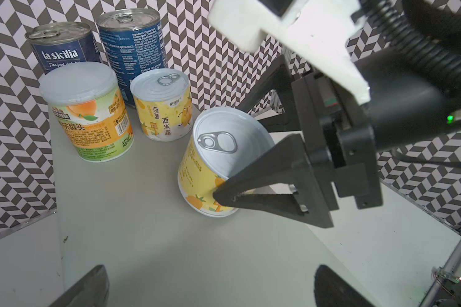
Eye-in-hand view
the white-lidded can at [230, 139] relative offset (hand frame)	right 21 mm, up 24 mm, forward 97 mm
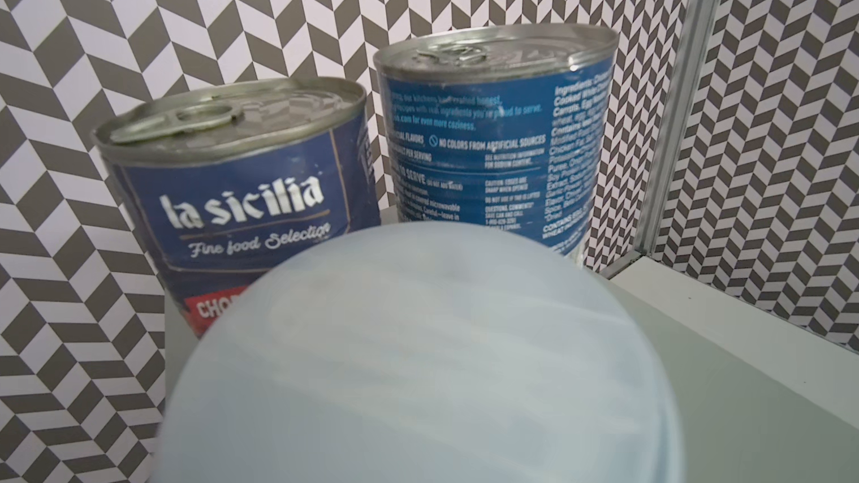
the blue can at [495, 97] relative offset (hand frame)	right 22 mm, up 74 mm, forward 51 mm
